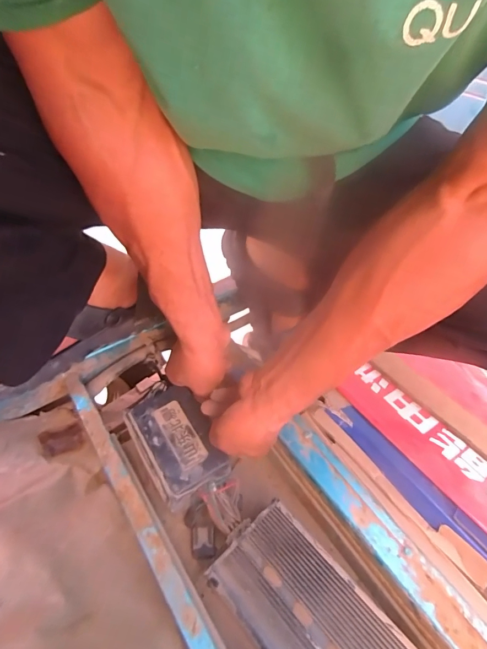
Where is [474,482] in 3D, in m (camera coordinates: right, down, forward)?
(0.283, 0.194, 0.460)

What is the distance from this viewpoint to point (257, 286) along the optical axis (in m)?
0.579

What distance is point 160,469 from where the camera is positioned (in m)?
0.418

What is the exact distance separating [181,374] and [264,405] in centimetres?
12.6

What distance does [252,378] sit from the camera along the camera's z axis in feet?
1.264

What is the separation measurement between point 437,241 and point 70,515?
471 mm

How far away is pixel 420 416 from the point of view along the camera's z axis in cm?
52.7

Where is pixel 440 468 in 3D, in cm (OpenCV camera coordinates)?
(24.5, 17.8, 46.4)

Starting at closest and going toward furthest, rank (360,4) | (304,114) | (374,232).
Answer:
(360,4) < (304,114) < (374,232)

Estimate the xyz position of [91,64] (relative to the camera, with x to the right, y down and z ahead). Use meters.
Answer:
(-0.095, -0.163, 0.235)

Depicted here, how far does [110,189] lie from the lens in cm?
28.1

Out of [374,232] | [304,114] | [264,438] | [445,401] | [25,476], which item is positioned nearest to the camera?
[304,114]

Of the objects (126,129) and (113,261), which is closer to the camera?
(126,129)

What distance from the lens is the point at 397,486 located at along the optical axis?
46.5 centimetres

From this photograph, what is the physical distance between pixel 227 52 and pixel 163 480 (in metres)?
0.389

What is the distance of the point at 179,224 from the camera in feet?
1.080

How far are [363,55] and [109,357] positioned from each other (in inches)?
18.69

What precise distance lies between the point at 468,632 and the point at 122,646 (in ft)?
0.970

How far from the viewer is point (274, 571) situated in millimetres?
367

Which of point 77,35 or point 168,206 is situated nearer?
point 77,35

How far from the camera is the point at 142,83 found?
0.256m

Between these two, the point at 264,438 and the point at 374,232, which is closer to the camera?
the point at 374,232

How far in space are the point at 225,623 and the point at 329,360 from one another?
0.295 meters
